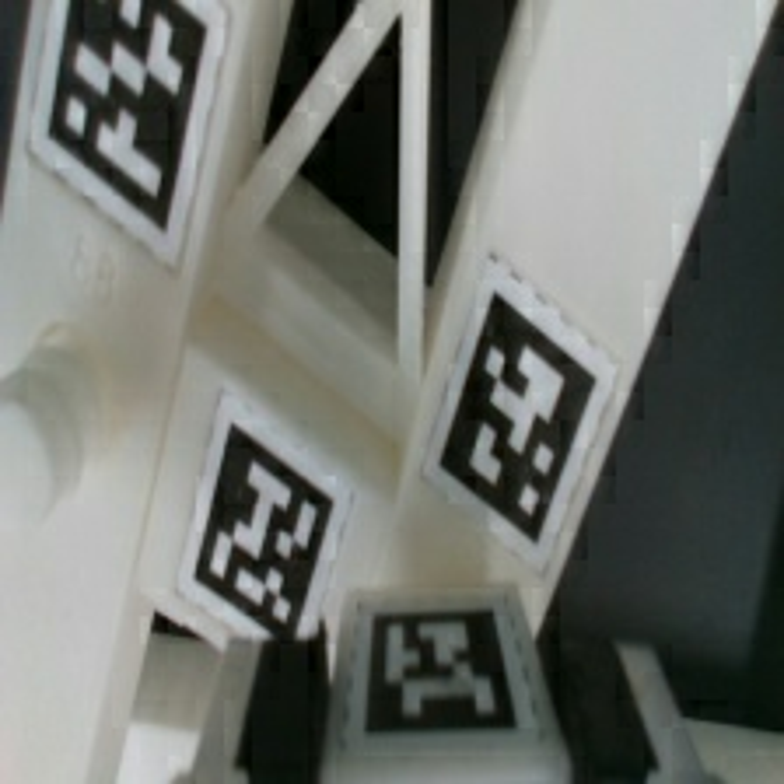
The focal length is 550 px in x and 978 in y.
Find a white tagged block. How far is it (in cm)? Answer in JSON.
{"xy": [526, 397], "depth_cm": 9.3}
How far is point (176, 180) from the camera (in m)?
0.09
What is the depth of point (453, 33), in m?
0.17
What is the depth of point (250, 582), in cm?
10.2
